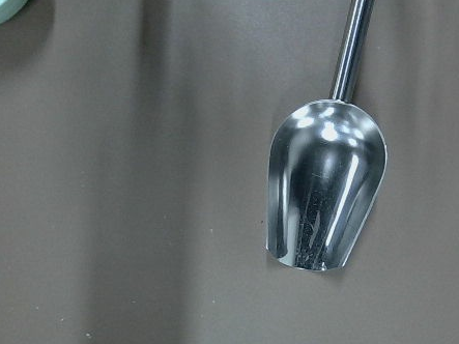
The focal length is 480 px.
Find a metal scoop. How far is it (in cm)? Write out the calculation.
Location: (327, 154)
Edge pixels: (281, 125), (378, 128)
Size in pixels = √((378 − 281)² + (128 − 125)²) = 97 px
Real size ≈ 8.0 cm
Distance = focal length × real size ÷ size in pixels = 480 × 8.0 ÷ 97 = 39.6 cm
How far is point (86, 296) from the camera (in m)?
0.427
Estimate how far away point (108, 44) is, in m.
0.433
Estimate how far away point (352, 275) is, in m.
0.436
